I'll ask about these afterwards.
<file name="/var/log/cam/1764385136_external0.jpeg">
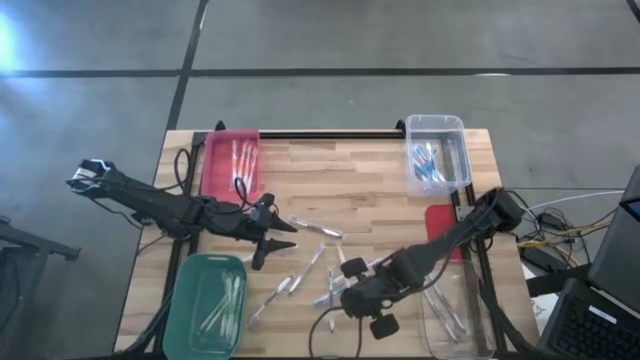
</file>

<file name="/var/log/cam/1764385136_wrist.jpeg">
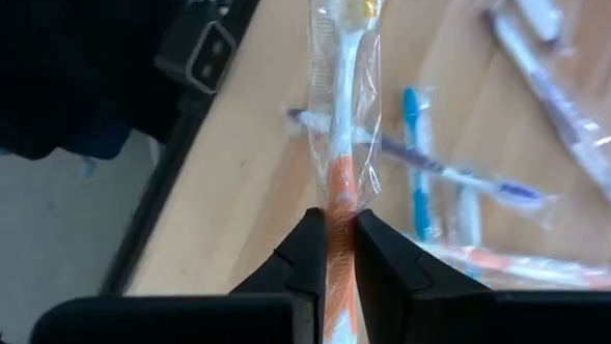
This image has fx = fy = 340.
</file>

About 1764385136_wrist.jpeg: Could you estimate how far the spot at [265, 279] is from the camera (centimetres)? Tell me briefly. 6.3 centimetres or so.
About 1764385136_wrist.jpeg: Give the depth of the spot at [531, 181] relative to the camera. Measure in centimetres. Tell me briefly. 24.3 centimetres or so.
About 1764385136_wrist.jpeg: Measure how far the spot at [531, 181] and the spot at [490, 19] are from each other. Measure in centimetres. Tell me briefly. Straight line: 12.8 centimetres.
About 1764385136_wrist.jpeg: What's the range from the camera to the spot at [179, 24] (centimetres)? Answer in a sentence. That's 21.8 centimetres.
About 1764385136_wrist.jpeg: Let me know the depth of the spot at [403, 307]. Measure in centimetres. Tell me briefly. Maybe 6.1 centimetres.
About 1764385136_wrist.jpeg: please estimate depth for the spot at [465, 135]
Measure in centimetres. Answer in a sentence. It's 24.9 centimetres away.
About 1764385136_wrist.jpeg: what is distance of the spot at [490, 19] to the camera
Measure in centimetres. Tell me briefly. Close to 25.3 centimetres.
